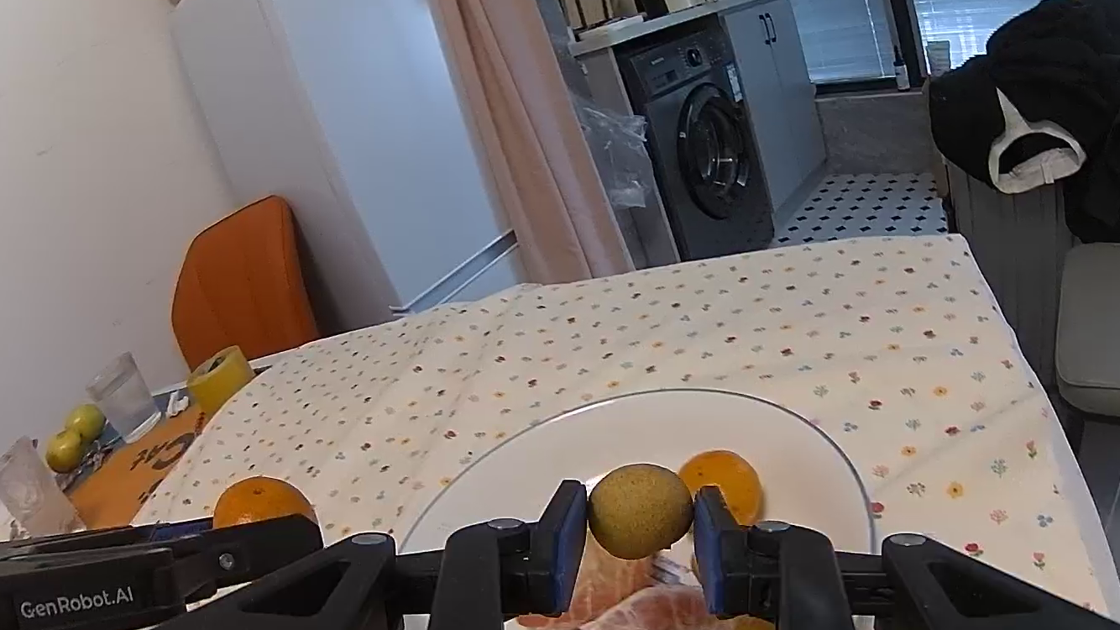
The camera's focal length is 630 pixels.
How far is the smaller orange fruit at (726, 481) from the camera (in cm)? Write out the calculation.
Physical size ≈ 3.7 cm
Endpoints: (689, 459), (762, 503)
Apparent size = √((762 − 689)² + (503 − 459)²) = 85 px
Depth = focal length × physical size / apparent size = 630 × 3.7 / 85 = 27.4 cm
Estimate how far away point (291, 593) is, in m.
0.073
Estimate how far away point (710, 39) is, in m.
1.849
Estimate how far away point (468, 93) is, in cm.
117.6
